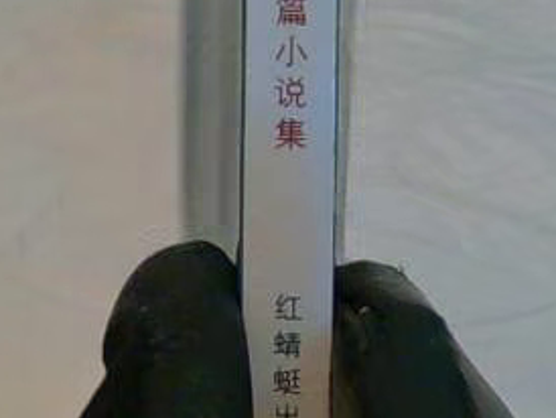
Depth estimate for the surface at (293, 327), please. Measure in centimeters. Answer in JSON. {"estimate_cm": 8.3}
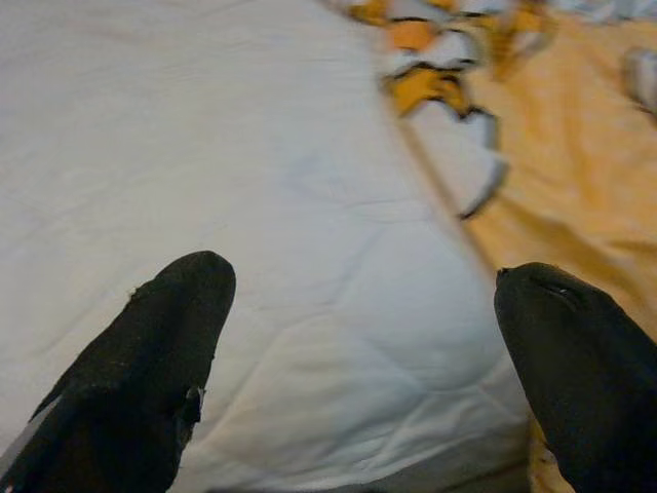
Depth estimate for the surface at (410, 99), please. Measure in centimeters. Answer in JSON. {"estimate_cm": 40.4}
